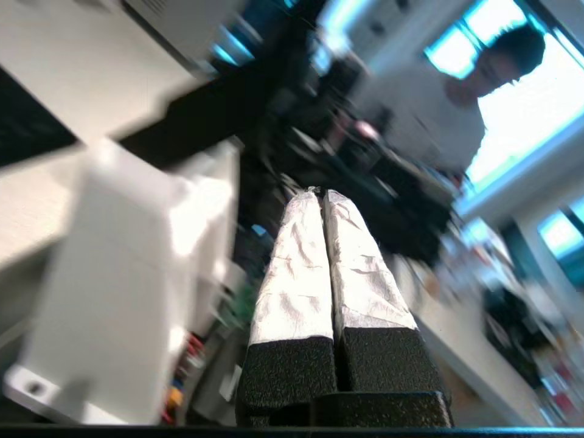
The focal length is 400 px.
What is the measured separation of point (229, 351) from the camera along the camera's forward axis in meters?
0.552

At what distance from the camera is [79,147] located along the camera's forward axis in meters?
0.603

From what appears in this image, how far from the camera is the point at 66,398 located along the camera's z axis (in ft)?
1.199

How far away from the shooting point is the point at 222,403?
48.7cm

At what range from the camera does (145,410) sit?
14.80 inches

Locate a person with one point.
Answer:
(442, 115)

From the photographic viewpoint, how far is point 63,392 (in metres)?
0.367
